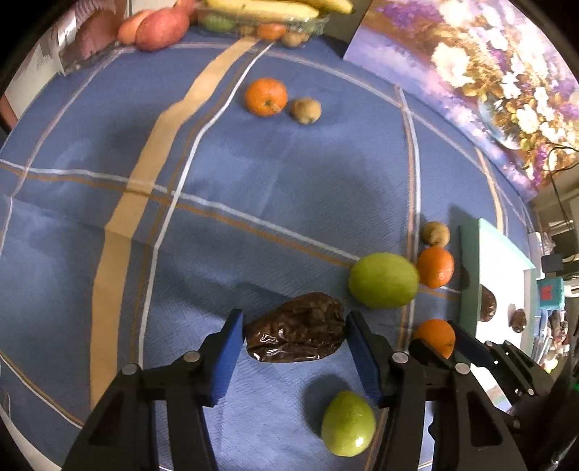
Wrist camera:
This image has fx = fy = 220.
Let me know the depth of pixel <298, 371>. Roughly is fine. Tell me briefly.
About 134 millimetres from the camera.

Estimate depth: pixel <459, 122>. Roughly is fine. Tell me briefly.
I'd estimate 255 millimetres.

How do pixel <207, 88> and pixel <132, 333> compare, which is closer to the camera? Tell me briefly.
The nearer one is pixel <132, 333>.

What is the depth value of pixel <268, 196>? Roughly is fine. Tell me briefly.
It's about 151 millimetres away.

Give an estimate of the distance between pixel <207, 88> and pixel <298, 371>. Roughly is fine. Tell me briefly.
Best guess: 251 millimetres.

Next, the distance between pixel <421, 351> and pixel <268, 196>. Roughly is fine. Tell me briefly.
I get 156 millimetres.

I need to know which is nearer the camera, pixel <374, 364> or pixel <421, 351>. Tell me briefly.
Pixel <374, 364> is closest.

